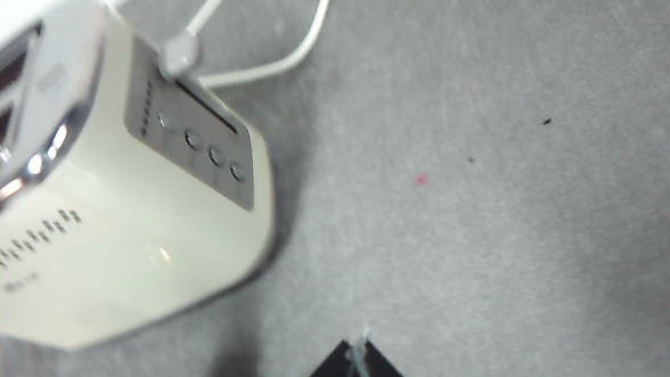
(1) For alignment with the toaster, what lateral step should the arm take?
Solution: left: 0.130 m
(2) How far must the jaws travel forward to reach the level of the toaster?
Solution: ~0.166 m
